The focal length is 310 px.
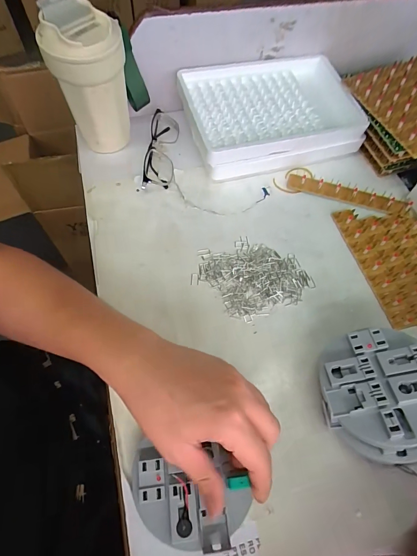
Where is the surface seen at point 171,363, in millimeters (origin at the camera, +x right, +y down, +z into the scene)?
(-29, 68, 247)

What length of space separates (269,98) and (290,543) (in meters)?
0.522

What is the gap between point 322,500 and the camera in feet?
0.895

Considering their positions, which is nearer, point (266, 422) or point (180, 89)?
point (266, 422)

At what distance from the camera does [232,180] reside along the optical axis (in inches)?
17.40

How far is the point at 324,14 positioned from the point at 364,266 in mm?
376

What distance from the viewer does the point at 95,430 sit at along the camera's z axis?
439mm

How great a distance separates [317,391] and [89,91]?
40.6 cm

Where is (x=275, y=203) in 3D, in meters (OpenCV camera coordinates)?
(0.091, -0.102, 0.429)

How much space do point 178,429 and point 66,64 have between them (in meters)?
0.371

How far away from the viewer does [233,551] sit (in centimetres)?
25.6

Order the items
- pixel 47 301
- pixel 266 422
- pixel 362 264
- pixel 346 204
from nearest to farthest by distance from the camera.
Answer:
pixel 266 422
pixel 47 301
pixel 362 264
pixel 346 204

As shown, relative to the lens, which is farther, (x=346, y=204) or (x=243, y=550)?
(x=346, y=204)

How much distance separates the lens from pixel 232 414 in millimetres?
214

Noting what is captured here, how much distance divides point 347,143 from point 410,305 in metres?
0.242

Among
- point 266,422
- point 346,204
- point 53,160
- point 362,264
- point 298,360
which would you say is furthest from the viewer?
point 53,160

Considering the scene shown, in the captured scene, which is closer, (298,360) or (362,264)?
(298,360)

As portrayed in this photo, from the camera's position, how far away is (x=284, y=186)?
0.444m

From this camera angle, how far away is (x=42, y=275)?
30.0cm

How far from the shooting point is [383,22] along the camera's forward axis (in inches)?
19.06

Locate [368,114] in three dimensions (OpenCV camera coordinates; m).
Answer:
(0.224, -0.228, 0.438)

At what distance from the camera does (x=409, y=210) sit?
424 mm

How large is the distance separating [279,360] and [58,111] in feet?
2.730
